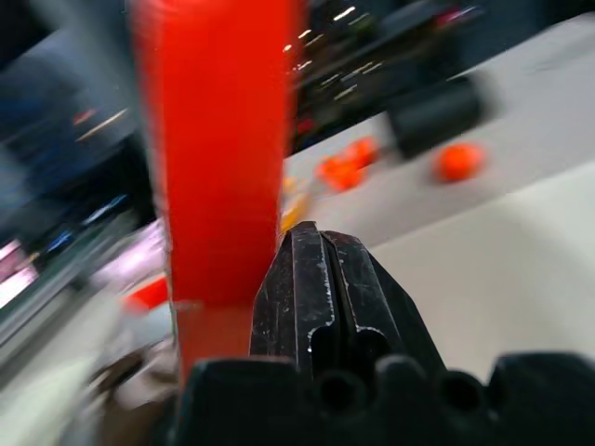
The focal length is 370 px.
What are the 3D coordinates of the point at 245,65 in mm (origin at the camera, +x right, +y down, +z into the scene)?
(-12, -39, 92)

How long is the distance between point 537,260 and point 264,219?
0.201m

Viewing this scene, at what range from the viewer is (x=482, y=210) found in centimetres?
28.8

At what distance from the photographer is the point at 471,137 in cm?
39.2

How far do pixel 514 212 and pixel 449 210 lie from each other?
5.1cm

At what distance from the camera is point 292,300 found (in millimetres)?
66

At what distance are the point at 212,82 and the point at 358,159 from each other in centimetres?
38.2

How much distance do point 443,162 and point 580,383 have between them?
0.328 meters

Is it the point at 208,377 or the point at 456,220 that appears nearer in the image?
the point at 208,377

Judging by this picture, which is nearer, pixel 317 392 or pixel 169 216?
pixel 317 392

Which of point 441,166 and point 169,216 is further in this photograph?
point 441,166

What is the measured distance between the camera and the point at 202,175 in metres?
0.096

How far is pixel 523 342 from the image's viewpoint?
18.5 centimetres

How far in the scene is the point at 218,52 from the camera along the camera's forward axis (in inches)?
3.59

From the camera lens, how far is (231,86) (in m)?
0.093

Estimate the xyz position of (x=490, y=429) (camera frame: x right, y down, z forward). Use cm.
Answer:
(2.7, 2.9, 5.0)

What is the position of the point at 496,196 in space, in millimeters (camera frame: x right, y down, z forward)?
(164, -21, 293)

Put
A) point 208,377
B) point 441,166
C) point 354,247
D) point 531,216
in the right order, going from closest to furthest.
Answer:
point 208,377 → point 354,247 → point 531,216 → point 441,166

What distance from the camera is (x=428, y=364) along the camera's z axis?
0.066 m

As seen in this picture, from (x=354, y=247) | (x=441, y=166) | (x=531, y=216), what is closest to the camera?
(x=354, y=247)

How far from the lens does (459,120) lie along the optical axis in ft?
1.349

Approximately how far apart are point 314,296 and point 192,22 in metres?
0.073

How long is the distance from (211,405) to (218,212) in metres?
0.056
